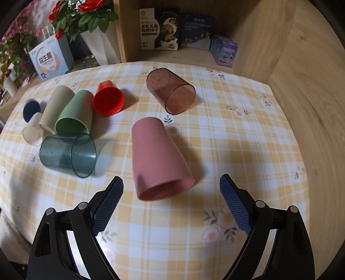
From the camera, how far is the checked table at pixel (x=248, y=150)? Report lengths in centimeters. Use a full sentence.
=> The distance between the lens and the checked table at pixel (x=248, y=150) is 23.0cm.
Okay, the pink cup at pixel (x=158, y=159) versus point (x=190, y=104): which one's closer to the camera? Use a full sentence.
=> Between the pink cup at pixel (x=158, y=159) and point (x=190, y=104), the one closer to the camera is the pink cup at pixel (x=158, y=159).
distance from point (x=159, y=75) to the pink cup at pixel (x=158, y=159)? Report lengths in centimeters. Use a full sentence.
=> The estimated distance from the pink cup at pixel (x=158, y=159) to point (x=159, y=75) is 18.3cm.
